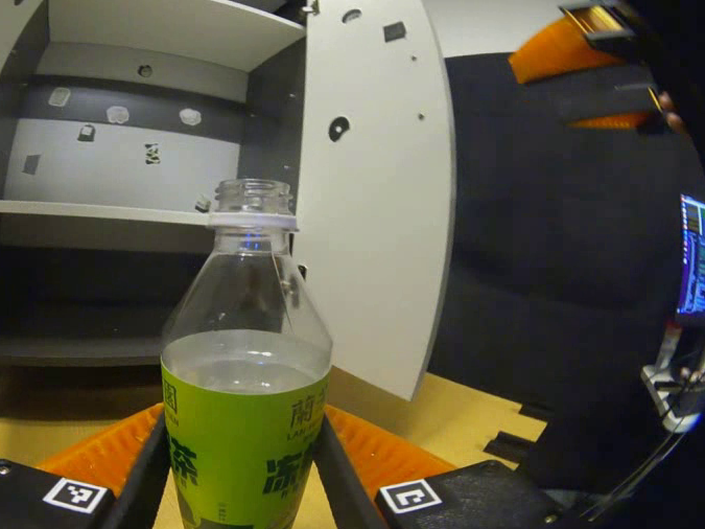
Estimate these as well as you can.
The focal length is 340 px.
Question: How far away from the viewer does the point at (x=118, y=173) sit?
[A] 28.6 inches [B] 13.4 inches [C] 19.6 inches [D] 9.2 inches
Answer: [C]

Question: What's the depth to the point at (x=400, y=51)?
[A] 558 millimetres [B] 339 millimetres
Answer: [B]

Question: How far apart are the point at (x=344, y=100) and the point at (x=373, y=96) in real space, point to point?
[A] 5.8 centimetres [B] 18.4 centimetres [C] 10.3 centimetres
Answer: [A]

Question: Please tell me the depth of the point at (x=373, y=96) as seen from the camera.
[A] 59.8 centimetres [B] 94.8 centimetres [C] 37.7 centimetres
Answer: [C]

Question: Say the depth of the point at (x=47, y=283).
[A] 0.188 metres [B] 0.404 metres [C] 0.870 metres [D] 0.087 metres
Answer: [B]

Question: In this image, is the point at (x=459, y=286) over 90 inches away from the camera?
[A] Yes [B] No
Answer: [B]

